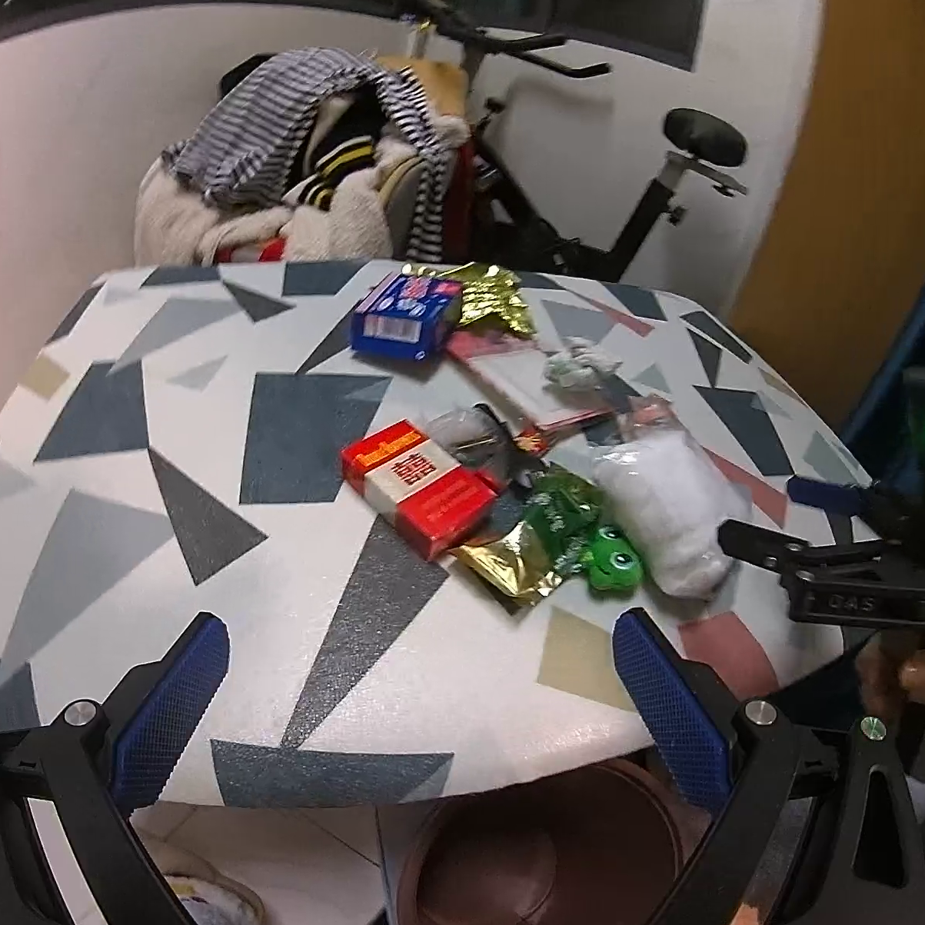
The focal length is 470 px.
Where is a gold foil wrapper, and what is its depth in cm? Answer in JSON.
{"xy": [516, 564], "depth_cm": 26.7}
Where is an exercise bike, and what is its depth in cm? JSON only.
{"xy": [511, 234], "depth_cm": 109.1}
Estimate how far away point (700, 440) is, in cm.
39.6
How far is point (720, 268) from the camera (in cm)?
103.3
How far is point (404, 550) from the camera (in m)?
0.286
